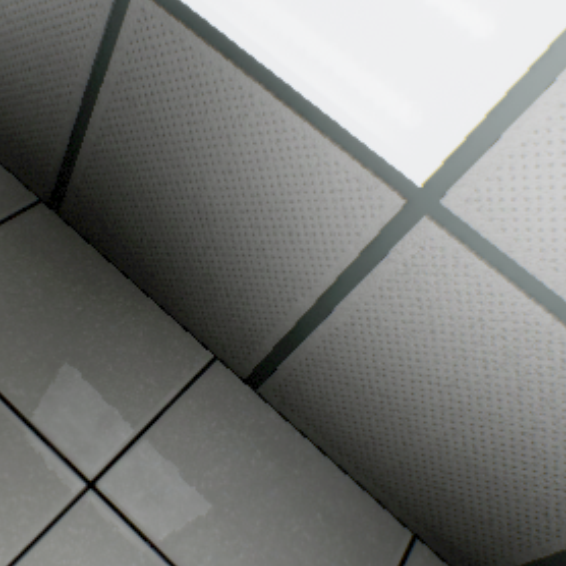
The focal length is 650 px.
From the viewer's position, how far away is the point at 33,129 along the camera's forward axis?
2236 mm

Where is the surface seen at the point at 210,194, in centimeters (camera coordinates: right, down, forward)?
(-24, -27, 202)

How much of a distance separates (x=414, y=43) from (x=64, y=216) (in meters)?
1.43

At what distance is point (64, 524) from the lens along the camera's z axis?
1.76 meters

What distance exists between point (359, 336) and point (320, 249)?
0.30m

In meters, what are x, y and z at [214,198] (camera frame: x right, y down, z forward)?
(-0.22, -0.26, 2.02)

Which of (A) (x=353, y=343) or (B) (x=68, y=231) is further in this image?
(B) (x=68, y=231)

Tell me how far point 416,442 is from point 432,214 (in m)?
0.77

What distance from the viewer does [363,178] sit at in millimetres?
1764

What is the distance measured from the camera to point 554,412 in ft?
6.09

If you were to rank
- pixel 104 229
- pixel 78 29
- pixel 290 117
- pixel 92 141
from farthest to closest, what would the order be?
pixel 104 229 → pixel 92 141 → pixel 78 29 → pixel 290 117

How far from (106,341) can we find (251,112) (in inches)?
36.7

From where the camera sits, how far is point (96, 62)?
1980 mm

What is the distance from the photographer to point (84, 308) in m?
2.23

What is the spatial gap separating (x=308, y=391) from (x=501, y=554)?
77 centimetres

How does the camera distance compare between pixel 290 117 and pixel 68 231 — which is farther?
pixel 68 231

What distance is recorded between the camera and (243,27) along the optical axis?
1702mm

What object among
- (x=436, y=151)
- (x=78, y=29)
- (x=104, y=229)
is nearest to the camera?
(x=436, y=151)

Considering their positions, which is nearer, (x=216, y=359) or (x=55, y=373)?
(x=55, y=373)

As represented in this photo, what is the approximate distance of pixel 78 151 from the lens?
7.24ft

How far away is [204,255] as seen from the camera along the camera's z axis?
7.07ft

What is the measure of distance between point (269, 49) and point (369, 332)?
2.80ft

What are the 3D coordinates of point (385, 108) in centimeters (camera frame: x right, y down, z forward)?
(23, -42, 165)
